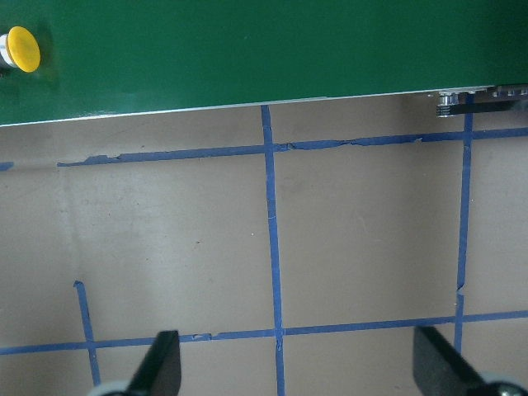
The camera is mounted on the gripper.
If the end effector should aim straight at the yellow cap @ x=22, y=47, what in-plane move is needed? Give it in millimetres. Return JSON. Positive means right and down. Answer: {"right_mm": -232, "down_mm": -172}
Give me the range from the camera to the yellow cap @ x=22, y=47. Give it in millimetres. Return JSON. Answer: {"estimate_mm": 344}
